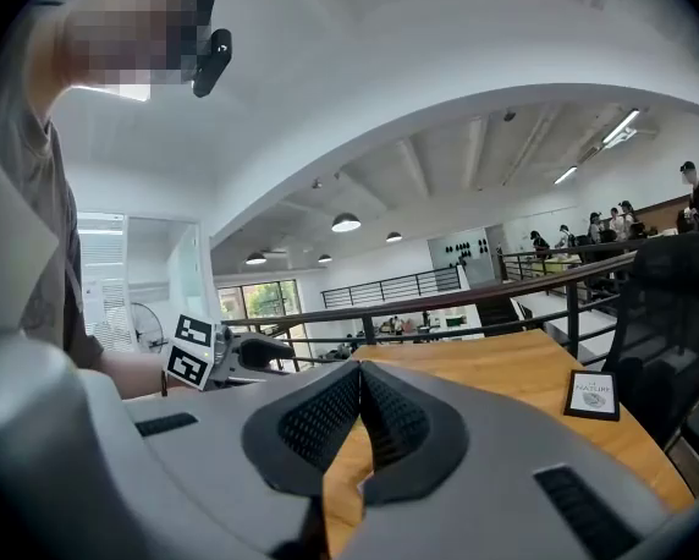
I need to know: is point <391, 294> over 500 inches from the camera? no
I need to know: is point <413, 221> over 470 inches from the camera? no
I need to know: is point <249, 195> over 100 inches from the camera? no
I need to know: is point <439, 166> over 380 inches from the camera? no
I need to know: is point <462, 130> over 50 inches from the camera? yes
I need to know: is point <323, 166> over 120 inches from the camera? no
